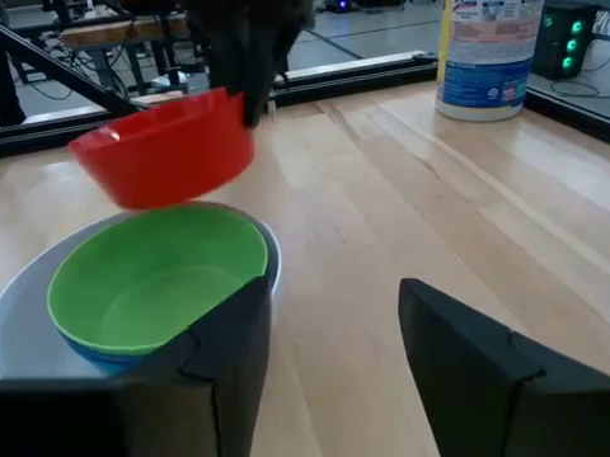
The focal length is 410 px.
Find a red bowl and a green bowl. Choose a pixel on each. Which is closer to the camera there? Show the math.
Red bowl: pixel (159, 158), depth ~ 22.2 cm
Green bowl: pixel (159, 267), depth ~ 29.8 cm
Compare the depths: 22.2 < 29.8
Answer: red bowl
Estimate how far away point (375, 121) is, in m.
0.546
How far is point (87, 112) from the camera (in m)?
0.641
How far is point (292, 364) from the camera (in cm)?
24.5
